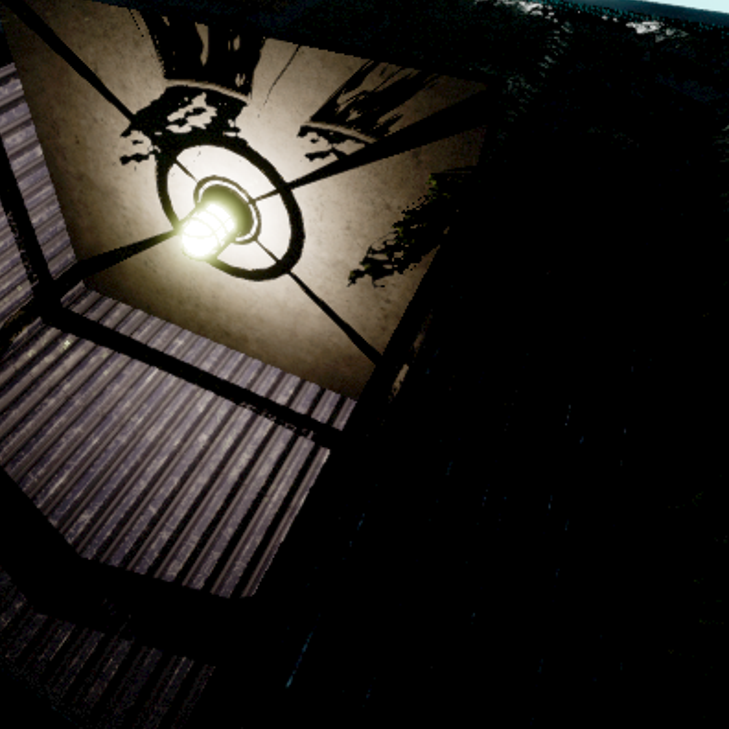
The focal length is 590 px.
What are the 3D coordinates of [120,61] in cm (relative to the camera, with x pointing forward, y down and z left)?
(302, -172, 140)

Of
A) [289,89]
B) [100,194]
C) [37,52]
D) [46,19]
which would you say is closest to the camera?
[289,89]

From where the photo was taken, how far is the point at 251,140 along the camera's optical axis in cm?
308

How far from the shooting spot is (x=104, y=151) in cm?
358

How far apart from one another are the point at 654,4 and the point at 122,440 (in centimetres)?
498

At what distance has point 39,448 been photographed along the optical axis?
3888 mm

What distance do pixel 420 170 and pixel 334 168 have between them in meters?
0.48

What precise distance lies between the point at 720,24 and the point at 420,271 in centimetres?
302

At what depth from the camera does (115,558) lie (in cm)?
352

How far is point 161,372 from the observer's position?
14.4 ft

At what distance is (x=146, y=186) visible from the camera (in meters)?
3.67

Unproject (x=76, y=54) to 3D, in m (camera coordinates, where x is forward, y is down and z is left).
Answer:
(3.09, -1.83, 1.71)

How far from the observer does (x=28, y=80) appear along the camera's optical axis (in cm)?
338

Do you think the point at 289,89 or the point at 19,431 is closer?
the point at 289,89

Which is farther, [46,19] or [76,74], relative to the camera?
[76,74]

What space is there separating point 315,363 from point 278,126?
1.83 meters

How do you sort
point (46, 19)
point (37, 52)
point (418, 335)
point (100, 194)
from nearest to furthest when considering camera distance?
point (418, 335) < point (46, 19) < point (37, 52) < point (100, 194)

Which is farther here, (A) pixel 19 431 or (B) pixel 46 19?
(A) pixel 19 431

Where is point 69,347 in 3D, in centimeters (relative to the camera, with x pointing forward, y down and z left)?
(444, -14, 234)

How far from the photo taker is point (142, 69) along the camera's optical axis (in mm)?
2998

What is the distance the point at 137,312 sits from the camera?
4743 millimetres

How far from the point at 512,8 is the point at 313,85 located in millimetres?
2494

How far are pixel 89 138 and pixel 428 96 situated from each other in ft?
7.71
